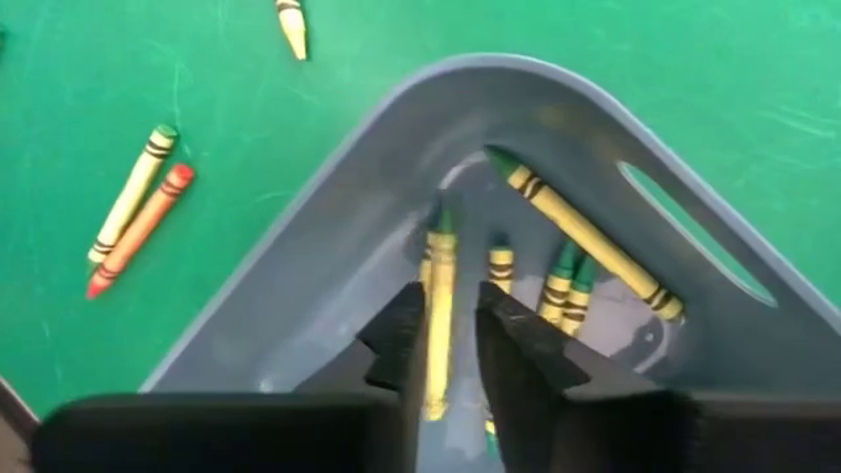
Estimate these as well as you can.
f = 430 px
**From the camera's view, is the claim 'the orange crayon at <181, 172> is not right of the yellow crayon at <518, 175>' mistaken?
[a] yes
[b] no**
[b]

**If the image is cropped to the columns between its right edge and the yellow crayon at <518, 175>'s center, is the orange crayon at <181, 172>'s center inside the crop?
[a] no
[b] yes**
[a]

